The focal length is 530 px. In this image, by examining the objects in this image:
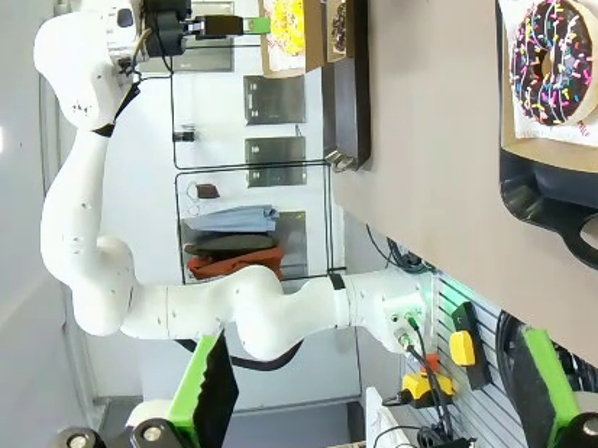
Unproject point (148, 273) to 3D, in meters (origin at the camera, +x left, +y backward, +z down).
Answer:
(1.321, -4.470, 0.433)

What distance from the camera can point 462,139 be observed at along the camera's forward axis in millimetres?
555

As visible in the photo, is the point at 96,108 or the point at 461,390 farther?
the point at 461,390

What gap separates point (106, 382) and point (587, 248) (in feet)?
16.43

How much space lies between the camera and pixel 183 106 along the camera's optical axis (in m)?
4.38

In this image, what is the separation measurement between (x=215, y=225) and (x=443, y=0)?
13.332 ft

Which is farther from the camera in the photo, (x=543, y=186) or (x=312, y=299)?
(x=312, y=299)

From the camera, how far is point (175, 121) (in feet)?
14.36

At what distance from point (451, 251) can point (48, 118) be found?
4125mm

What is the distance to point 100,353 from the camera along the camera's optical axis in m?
4.59

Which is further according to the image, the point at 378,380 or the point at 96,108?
the point at 378,380

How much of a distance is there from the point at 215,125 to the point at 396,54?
3850 mm

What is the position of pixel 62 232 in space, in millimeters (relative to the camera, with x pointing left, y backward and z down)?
(405, -842, 18)

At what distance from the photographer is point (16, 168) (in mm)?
3374

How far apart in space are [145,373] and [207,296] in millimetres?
4016

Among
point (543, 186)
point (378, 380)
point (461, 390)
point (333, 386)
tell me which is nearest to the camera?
point (543, 186)

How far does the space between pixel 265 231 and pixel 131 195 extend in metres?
1.22

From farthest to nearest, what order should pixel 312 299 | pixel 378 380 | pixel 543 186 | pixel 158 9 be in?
pixel 378 380, pixel 312 299, pixel 158 9, pixel 543 186

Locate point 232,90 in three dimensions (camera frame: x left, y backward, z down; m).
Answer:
(0.592, -4.434, -1.142)

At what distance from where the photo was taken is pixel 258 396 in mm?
4649

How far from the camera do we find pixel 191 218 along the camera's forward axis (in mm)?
4484

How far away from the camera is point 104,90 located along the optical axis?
720mm

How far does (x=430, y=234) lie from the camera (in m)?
0.67
